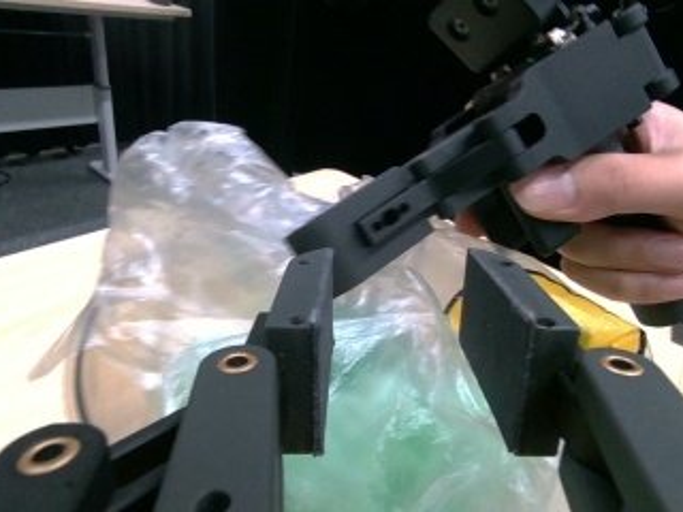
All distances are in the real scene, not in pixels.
Query: Distance between the spot at (71,148) and the spot at (387,82) please
Roughly is fine. Use a full sentence.
Result: The spot at (71,148) and the spot at (387,82) sit about 1.8 metres from each other.
Query: Give me the depth of the spot at (176,84). Roughly is fine. Use a full sentence.
Result: Seen from the camera, the spot at (176,84) lies at a depth of 2.5 metres.
Query: Compute the depth of the spot at (18,109) in camera coordinates. Roughly is fine. Use a full sentence.
Result: Along the camera's viewing axis, the spot at (18,109) is 1.7 metres out.
Query: The spot at (498,35) is how far from the spot at (1,329)? Roughly is fine. Use a full sentence.
Result: The distance separating the spot at (1,329) and the spot at (498,35) is roughly 0.4 metres.
Query: What's the 3D distance the spot at (602,359) to the spot at (18,109)? Roughly is fine. Use a full sentence.
Result: The direct distance between the spot at (602,359) and the spot at (18,109) works out to 2.2 metres.
Query: camera distance: the spot at (498,35) less than the spot at (71,148)?
Result: yes
Query: What's the distance to the spot at (1,329) from the camera position? Roughly is fine. Use a full sentence.
Result: The distance between the camera and the spot at (1,329) comes out to 0.4 metres.
Query: Who's closer to the camera, the spot at (387,82) or the spot at (602,359)? Use a full sentence.
Result: Of the spot at (387,82) and the spot at (602,359), the one in front from the camera's view is the spot at (602,359).
